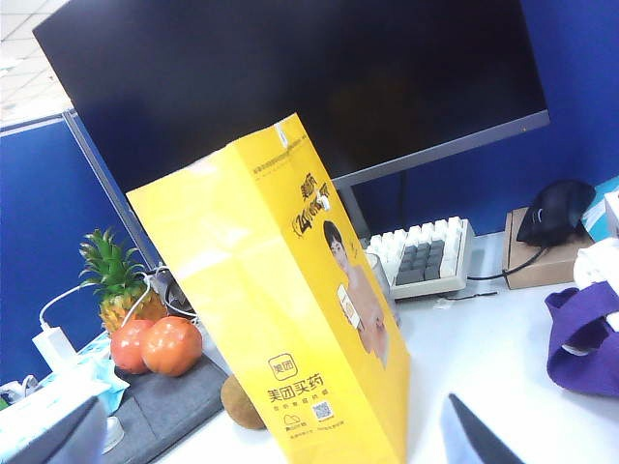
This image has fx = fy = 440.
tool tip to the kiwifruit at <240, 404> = 38.7 centimetres
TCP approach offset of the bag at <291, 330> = 17.1 centimetres
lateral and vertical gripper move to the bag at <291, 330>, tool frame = left: 1.2 centimetres and down: 14.6 centimetres
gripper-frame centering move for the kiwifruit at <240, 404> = left: 7.2 centimetres and down: 30.5 centimetres
